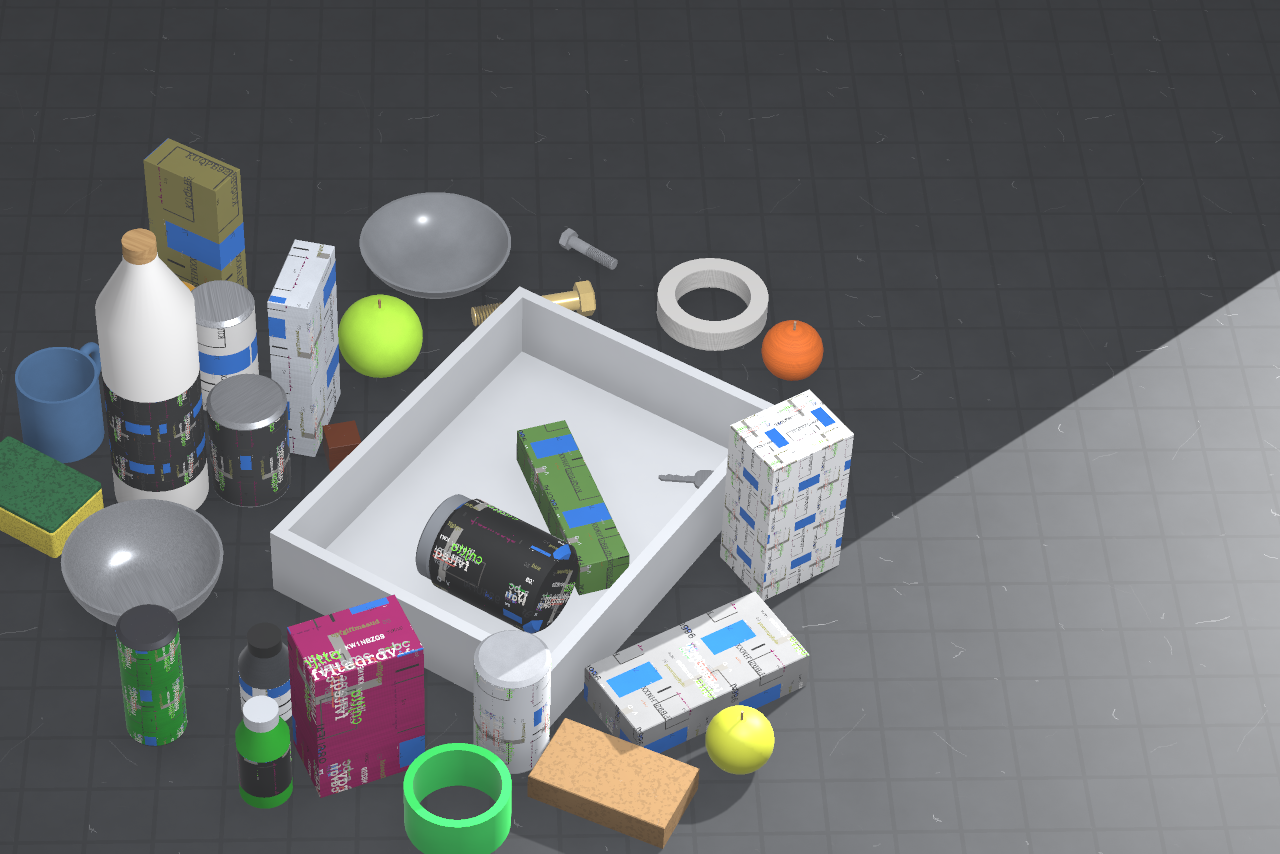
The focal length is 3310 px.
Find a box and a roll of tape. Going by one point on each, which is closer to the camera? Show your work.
Box: pixel (696, 674), depth ≈ 291.1 cm
Roll of tape: pixel (705, 329), depth ≈ 325.6 cm
Comparison: 291.1 < 325.6
Closer: box
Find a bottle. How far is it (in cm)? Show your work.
Position in the image: (263, 754)
Edges: (237, 754), (290, 750)
Size in the image = √((290 − 237)² + (754 − 750)²) = 53 px
True size ≈ 4.5 cm
Distance = focal length × true size / size in the image = 3310 × 4.5 / 53 = 281.0 cm
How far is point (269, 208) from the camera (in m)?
3.397
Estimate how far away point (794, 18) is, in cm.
365.4
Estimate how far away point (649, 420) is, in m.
3.192
